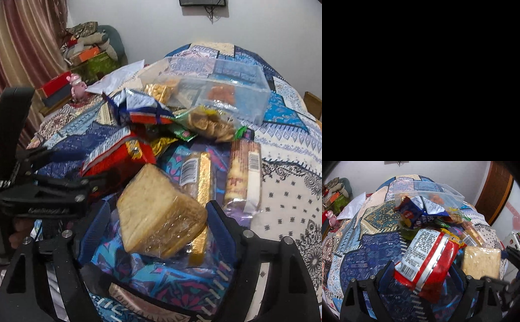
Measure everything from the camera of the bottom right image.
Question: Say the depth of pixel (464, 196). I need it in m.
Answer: approx. 1.450 m

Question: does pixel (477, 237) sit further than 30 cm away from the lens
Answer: no

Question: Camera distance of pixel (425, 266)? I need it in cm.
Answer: approx. 9.5 cm

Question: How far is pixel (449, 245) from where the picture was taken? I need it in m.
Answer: approx. 0.100 m

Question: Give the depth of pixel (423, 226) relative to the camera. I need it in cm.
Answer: approx. 12.8 cm

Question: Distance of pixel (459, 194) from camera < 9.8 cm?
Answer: no

